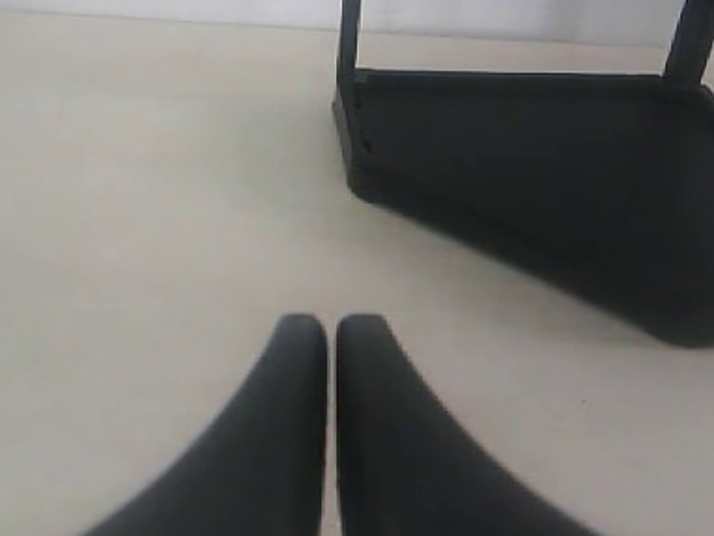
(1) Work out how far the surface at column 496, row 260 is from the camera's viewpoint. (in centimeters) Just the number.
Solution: 46.2
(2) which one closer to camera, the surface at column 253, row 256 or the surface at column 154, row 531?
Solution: surface at column 154, row 531
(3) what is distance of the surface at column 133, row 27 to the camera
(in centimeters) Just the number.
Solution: 64.8
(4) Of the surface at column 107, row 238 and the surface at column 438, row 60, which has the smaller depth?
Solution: surface at column 107, row 238
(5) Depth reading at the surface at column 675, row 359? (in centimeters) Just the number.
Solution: 41.4
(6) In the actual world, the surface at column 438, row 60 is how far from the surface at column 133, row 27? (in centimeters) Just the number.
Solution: 22.1
